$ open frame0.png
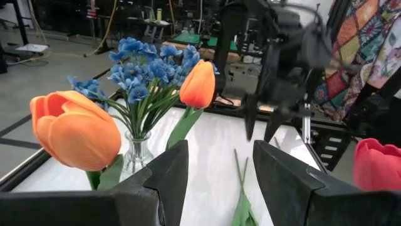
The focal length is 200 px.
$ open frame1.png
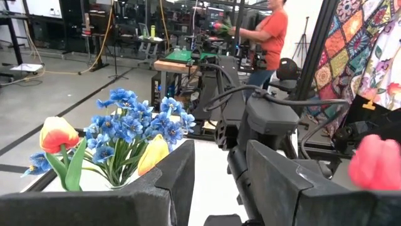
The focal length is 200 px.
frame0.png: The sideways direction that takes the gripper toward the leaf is left.
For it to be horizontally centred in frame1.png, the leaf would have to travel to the right.
